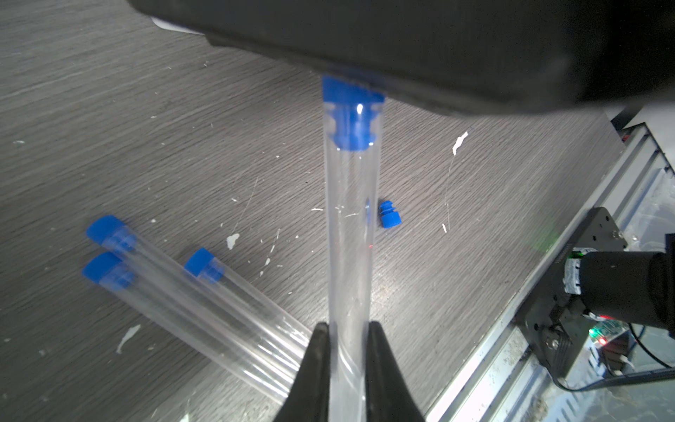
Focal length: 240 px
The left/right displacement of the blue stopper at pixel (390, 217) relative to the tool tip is 42 mm right.
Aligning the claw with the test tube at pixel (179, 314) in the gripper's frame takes 102 mm left and 37 mm down.
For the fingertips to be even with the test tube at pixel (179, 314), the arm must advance 42 mm.
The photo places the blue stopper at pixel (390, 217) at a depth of 199 mm.
